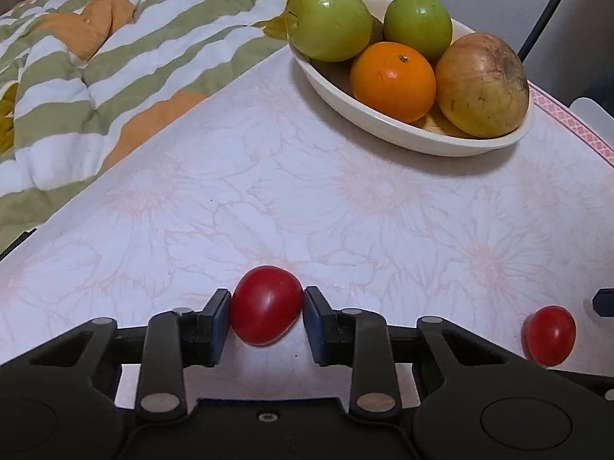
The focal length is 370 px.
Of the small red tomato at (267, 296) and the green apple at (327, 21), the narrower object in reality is the small red tomato.
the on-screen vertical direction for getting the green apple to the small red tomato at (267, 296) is down
